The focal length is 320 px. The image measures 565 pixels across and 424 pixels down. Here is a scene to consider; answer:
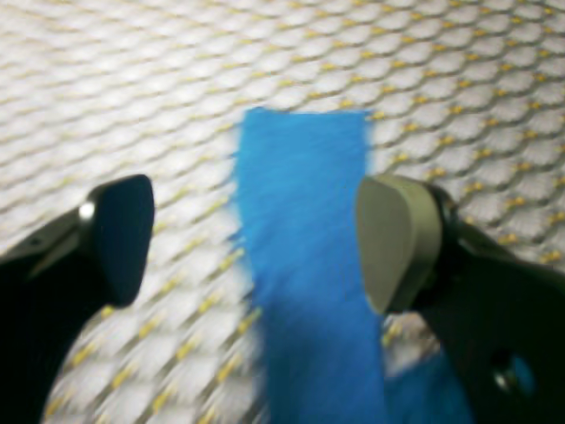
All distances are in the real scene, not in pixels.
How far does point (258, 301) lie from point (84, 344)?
11.0 centimetres

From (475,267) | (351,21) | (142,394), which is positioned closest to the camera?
(475,267)

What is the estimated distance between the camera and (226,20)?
11.76 inches

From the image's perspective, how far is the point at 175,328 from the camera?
7.50 inches

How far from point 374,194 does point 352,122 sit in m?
0.17

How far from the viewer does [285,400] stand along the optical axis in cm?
17.8

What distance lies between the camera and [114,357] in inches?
7.21

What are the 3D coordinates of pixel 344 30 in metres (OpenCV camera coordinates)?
(0.055, -0.164, 0.295)

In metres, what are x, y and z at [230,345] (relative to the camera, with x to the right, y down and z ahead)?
(-0.032, 0.080, 0.188)

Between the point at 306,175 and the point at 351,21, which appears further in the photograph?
the point at 351,21

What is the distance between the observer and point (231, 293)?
19.9cm

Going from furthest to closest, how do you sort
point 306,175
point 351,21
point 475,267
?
1. point 351,21
2. point 306,175
3. point 475,267

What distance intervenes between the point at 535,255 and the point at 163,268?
0.24 m

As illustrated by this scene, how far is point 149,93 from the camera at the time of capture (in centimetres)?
25.9

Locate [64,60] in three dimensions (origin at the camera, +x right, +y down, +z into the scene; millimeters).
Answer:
(-196, -136, 273)

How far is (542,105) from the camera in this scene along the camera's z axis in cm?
26.5

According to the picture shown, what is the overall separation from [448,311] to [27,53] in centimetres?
37.8

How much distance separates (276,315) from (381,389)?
6.9cm

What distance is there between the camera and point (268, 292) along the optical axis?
0.20 metres

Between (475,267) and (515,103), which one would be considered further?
(515,103)

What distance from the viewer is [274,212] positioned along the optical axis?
8.65 inches

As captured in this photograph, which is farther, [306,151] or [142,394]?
[306,151]

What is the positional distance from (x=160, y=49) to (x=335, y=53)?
0.15 m
